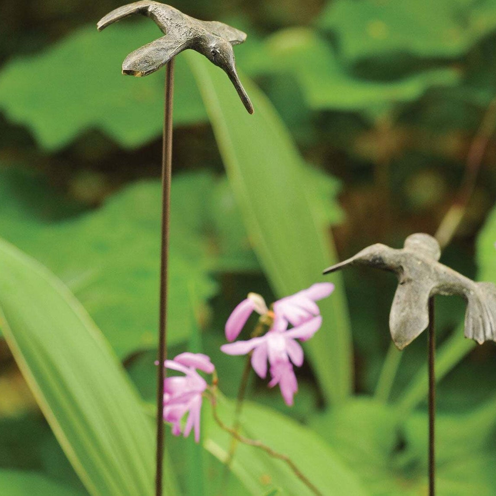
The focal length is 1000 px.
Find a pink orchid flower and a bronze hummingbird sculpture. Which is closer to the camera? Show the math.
Pink orchid flower: pixel (280, 308), depth ≈ 50.0 cm
Bronze hummingbird sculpture: pixel (427, 286), depth ≈ 43.1 cm
Compare the depths: 43.1 < 50.0
Answer: bronze hummingbird sculpture
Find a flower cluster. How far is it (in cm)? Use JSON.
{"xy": [260, 348], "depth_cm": 49.6}
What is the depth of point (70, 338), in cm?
57.1
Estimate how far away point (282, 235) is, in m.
0.821
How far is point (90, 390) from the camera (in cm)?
56.8
